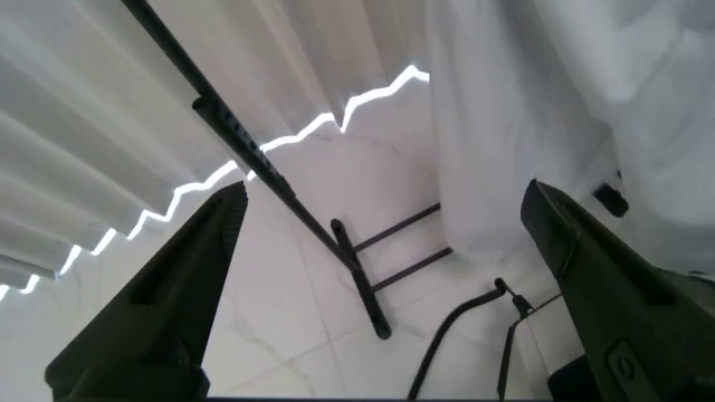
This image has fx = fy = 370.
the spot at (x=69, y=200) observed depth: 1.2 m
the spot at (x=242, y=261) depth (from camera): 1.2 m
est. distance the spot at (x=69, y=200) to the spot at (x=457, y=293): 1.3 m
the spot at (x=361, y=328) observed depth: 1.0 m
